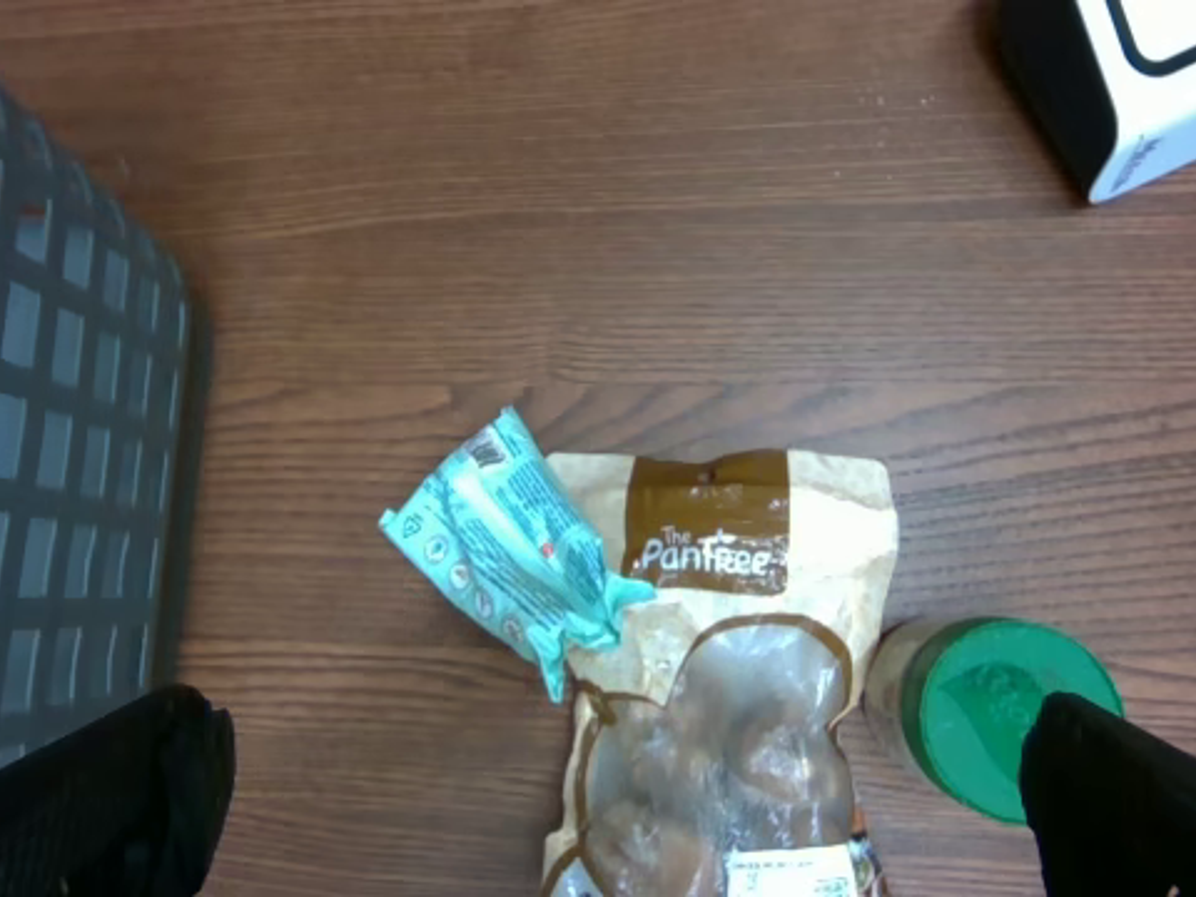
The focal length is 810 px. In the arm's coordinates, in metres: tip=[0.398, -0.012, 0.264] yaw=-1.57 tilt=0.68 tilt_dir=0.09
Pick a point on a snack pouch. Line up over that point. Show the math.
Snack pouch: pixel (711, 806)
Going straight down, the gripper lands at: (645, 661)
Offset right in the image ≈ 0.026 m
Offset up in the image ≈ -0.054 m
Image right, in the arm's axes = (cos(yaw), sin(yaw)) = (cos(-1.57), sin(-1.57)) = (0.001, -1.000)
Image up, in the arm's axes = (-sin(yaw), cos(yaw)) = (1.000, 0.001)
Move = offset right × image right + offset up × image up = 0.026 × (0.001, -1.000) + (-0.054) × (1.000, 0.001) = (-0.054, -0.026) m
Target = tip + move = (0.398, -0.012) + (-0.054, -0.026) = (0.344, -0.038) m
Distance to move = √((-0.054)² + (-0.026)²) = 0.060 m
Already lined up (within 0.02 m)? 0.060 ≥ 0.02, so no
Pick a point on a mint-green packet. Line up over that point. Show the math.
Mint-green packet: pixel (489, 531)
Going straight down, the gripper lands at: (645, 661)
Offset right in the image ≈ -0.064 m
Offset up in the image ≈ 0.051 m
Image right, in the arm's axes = (cos(yaw), sin(yaw)) = (cos(-1.57), sin(-1.57)) = (0.001, -1.000)
Image up, in the arm's axes = (-sin(yaw), cos(yaw)) = (1.000, 0.001)
Move = offset right × image right + offset up × image up = -0.064 × (0.001, -1.000) + 0.051 × (1.000, 0.001) = (0.051, 0.064) m
Target = tip + move = (0.398, -0.012) + (0.051, 0.064) = (0.449, 0.052) m
Distance to move = √(0.051² + 0.064²) = 0.082 m
Already lined up (within 0.02 m)? 0.082 ≥ 0.02, so no
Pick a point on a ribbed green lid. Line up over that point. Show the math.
Ribbed green lid: pixel (992, 664)
Going straight down, the gripper lands at: (645, 661)
Offset right in the image ≈ 0.116 m
Offset up in the image ≈ 0.002 m
Image right, in the arm's axes = (cos(yaw), sin(yaw)) = (cos(-1.57), sin(-1.57)) = (0.001, -1.000)
Image up, in the arm's axes = (-sin(yaw), cos(yaw)) = (1.000, 0.001)
Move = offset right × image right + offset up × image up = 0.116 × (0.001, -1.000) + 0.002 × (1.000, 0.001) = (0.002, -0.116) m
Target = tip + move = (0.398, -0.012) + (0.002, -0.116) = (0.400, -0.128) m
Distance to move = √(0.002² + (-0.116)²) = 0.116 m
Already lined up (within 0.02 m)? 0.116 ≥ 0.02, so no
